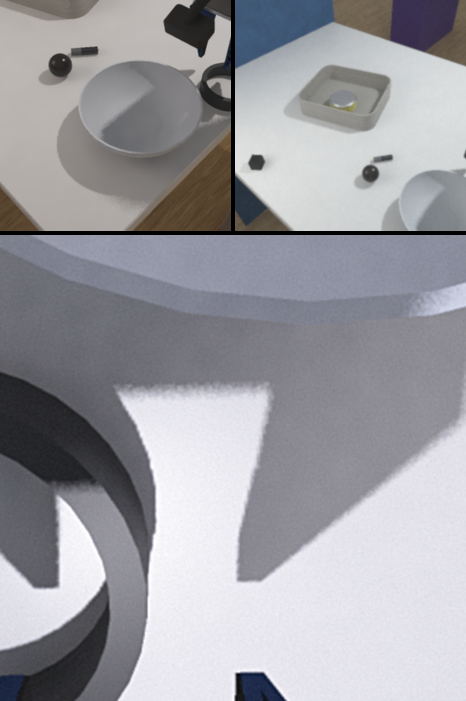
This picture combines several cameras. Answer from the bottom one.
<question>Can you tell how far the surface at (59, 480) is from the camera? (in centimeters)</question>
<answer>12.9 cm</answer>
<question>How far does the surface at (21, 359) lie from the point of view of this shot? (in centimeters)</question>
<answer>14.4 cm</answer>
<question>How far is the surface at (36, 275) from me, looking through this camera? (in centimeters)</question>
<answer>13.8 cm</answer>
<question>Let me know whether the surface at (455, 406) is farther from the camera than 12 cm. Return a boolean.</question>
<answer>True</answer>
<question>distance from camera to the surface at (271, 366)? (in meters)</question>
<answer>0.150 m</answer>
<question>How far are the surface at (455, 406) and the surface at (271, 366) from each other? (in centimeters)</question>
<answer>4.2 cm</answer>
